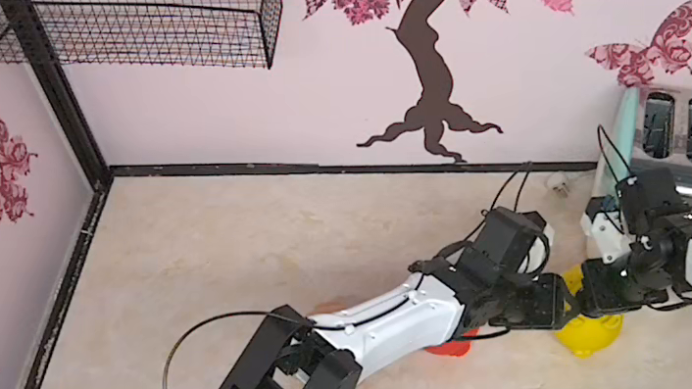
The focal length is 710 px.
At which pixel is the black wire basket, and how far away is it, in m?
(11, 6), 0.992 m
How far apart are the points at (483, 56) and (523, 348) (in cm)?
46.6
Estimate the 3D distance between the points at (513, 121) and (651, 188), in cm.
49.4
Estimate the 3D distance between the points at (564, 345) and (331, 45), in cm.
57.0
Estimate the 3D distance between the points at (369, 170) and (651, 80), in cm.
49.5
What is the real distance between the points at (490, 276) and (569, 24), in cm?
50.2
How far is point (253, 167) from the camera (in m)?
1.271
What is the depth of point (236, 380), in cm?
58.4
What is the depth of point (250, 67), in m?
0.895
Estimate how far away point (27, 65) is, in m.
1.058
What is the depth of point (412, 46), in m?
1.121
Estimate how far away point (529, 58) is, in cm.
114.0
